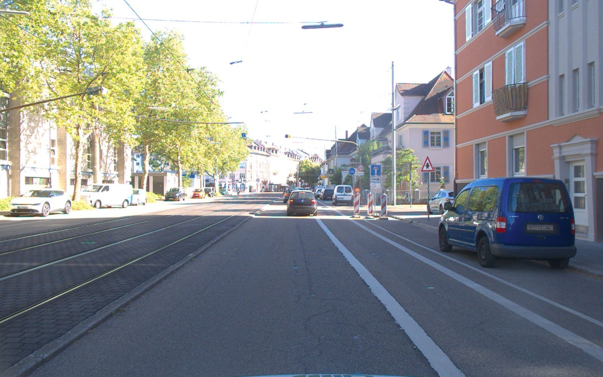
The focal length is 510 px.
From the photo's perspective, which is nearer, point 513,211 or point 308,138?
point 513,211

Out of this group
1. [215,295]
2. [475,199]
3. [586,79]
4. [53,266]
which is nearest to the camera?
[215,295]

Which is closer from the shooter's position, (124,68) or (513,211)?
(513,211)

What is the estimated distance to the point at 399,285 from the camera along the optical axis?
8121mm

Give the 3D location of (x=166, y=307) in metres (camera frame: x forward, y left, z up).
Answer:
(6.49, 1.71, -1.45)

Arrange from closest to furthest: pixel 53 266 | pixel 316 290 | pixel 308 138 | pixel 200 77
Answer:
pixel 316 290, pixel 53 266, pixel 308 138, pixel 200 77

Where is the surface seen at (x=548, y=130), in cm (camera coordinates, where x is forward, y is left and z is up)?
(1664, -812, 182)

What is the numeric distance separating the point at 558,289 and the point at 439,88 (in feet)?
139

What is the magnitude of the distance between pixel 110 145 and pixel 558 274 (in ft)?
177

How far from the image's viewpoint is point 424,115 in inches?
1833

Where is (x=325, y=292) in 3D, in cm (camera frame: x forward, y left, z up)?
(755, -35, -147)

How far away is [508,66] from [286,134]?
25983 mm

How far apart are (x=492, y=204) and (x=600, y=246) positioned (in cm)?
469

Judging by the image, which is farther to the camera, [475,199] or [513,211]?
[475,199]

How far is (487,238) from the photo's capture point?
1048 cm

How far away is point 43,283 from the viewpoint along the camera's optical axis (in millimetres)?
7638

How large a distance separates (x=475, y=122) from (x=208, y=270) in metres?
17.4

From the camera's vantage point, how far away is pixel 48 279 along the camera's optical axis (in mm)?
8157

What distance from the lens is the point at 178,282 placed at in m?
8.20

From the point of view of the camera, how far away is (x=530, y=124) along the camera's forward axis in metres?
17.9

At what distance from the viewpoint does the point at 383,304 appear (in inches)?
271

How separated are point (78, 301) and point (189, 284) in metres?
1.97

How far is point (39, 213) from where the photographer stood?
95.8 feet
